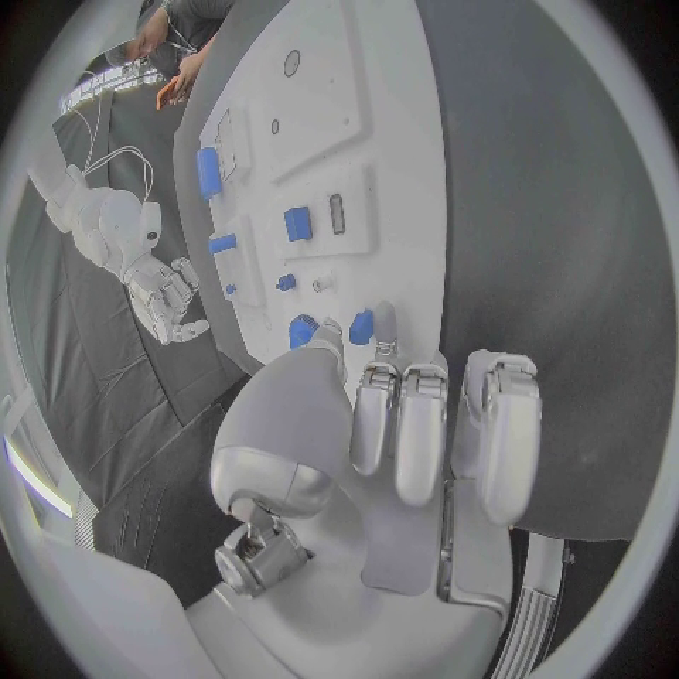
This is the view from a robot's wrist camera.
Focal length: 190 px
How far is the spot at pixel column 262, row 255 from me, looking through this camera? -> 0.225 metres
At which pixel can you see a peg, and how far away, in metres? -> column 362, row 326, 0.150 metres
